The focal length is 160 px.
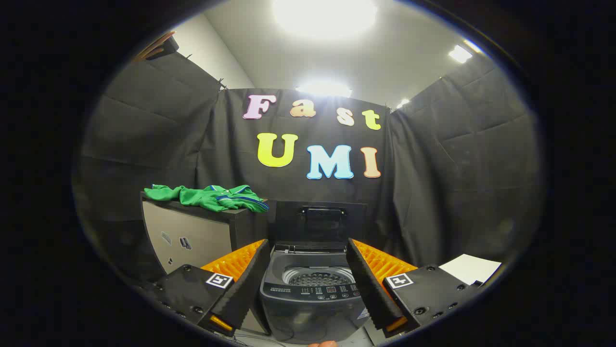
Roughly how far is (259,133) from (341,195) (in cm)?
85.6

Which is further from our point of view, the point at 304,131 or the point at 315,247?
the point at 304,131

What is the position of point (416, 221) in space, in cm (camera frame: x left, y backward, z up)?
(-73.4, -90.6, -33.7)

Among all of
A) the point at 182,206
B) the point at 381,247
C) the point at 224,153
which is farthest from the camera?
the point at 381,247

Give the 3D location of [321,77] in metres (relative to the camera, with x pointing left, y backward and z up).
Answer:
(-0.157, -2.120, 1.981)

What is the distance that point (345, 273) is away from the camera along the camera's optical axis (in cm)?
52.1

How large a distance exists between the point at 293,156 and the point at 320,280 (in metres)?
0.979

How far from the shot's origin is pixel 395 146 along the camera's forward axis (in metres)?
1.267

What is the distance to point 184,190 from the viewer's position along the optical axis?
289 mm

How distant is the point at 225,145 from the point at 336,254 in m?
1.130

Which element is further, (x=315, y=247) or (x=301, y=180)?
(x=301, y=180)

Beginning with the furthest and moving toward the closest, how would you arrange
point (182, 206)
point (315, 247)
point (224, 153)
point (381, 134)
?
point (381, 134)
point (224, 153)
point (315, 247)
point (182, 206)

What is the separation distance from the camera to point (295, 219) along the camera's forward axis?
565 mm

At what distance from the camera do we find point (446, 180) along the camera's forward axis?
78.5 centimetres

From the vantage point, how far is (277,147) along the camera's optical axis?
119.2cm

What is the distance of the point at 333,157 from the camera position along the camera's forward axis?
47.55 inches

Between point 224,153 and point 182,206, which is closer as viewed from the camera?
point 182,206

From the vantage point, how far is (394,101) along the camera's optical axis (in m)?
2.508

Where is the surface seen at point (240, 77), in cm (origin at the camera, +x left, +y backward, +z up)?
(106.0, -165.5, 173.0)

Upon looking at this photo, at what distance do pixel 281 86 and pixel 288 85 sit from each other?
0.135 m

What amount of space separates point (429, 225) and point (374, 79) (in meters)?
2.608

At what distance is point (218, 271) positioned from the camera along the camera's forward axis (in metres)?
0.076

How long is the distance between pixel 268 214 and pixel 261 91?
4.474 ft
